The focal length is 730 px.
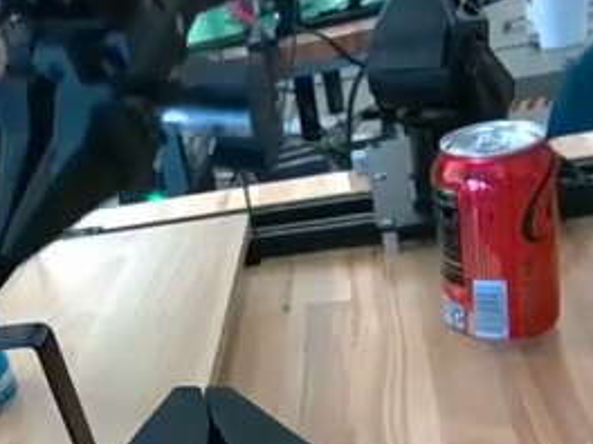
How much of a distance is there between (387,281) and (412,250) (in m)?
0.051

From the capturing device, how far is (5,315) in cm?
51.2

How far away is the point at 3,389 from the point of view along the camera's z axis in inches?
15.33

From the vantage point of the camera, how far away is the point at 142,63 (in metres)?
0.309

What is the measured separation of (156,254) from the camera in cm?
57.0

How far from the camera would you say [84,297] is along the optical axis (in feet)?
1.707

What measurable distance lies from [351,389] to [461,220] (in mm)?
116

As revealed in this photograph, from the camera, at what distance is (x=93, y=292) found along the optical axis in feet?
1.724

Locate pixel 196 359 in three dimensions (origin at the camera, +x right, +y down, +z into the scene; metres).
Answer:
(-0.059, 0.081, 0.422)

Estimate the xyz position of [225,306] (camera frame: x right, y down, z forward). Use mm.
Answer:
(-47, 55, 479)

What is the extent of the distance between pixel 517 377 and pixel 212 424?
14.94 inches

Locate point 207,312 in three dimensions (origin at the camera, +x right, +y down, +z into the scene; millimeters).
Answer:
(-58, 59, 473)

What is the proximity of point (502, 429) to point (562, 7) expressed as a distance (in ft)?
5.918

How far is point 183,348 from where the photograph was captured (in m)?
0.435

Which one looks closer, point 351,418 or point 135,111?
point 135,111

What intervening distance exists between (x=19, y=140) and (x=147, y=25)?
0.075 meters

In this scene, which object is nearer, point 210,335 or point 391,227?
point 210,335

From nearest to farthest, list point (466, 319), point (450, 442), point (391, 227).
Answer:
point (450, 442)
point (466, 319)
point (391, 227)

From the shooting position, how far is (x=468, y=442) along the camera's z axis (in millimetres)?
392

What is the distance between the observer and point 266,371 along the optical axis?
0.478 metres

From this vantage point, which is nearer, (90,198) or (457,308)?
(90,198)

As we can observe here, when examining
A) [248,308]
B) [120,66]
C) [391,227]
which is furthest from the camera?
[391,227]

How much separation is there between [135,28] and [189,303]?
0.725ft
